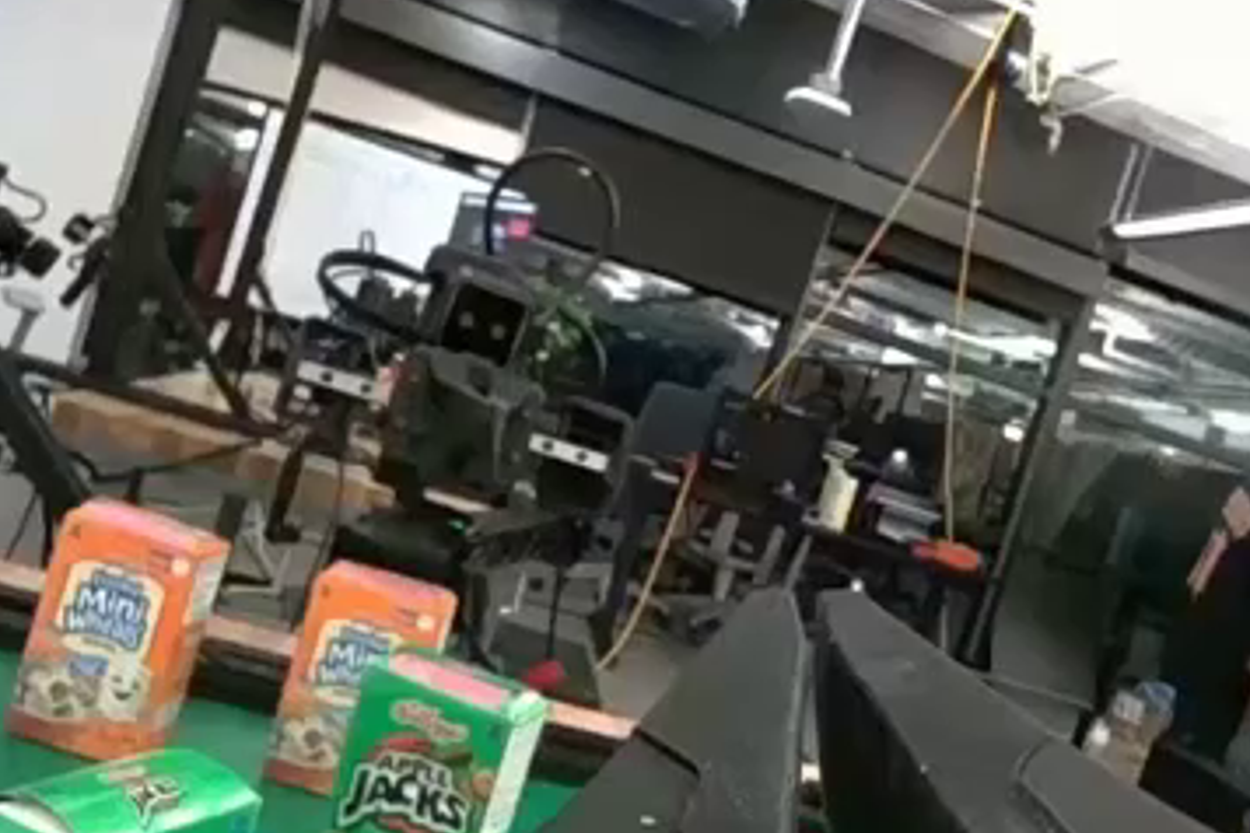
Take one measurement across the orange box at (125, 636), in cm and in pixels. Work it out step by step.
Real size: about 7.9 cm
Edges: (39, 609), (192, 658)
Apparent size = sqrt((192 - 39)^2 + (658 - 609)^2) = 161 px
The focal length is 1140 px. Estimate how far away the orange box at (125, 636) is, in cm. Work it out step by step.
Depth = focal length * real size / apparent size = 1140 * 7.9 / 161 = 55.9 cm
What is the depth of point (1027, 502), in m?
4.84
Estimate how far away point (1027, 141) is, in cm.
483.9
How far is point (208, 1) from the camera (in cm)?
295.3
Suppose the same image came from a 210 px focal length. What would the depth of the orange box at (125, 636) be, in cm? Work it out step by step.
Depth = focal length * real size / apparent size = 210 * 7.9 / 161 = 10.3 cm
